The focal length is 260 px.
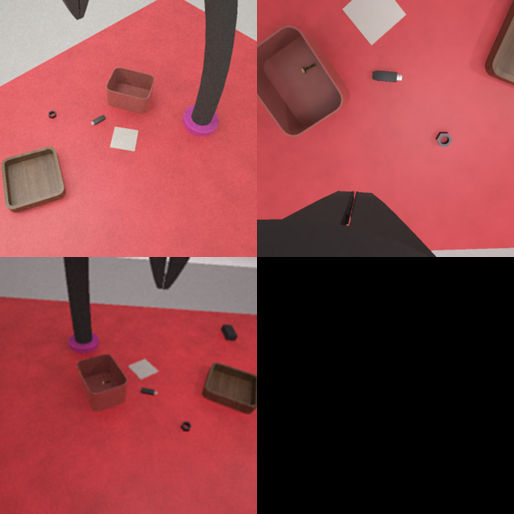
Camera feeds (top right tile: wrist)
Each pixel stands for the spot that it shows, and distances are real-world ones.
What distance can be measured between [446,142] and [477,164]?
60 millimetres

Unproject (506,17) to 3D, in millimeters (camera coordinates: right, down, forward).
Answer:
(158, -145, 344)

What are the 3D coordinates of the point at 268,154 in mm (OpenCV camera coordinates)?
(-176, 39, 385)

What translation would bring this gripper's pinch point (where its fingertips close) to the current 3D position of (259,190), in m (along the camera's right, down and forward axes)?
(-0.182, 0.068, 0.283)

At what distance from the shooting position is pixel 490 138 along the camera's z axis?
380 mm

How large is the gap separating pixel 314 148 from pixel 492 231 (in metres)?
0.303

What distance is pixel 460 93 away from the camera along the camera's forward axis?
0.367 metres

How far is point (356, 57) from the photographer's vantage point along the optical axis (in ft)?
1.172

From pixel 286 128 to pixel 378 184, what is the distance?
160 mm

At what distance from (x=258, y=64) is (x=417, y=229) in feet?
1.099

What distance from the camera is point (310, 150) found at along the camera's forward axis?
0.383m

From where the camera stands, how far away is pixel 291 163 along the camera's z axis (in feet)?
1.271

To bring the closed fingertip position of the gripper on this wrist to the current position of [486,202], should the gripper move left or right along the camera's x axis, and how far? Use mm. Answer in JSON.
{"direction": "right", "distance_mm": 167}

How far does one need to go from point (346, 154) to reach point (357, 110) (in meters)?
0.068

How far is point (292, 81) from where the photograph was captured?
0.361 meters

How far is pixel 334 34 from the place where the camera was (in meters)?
0.352

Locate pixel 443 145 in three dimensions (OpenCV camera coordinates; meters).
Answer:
(0.082, 0.024, 0.372)

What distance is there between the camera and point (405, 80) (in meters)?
0.364

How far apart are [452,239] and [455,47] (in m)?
0.291

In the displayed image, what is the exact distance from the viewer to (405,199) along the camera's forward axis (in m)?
0.399
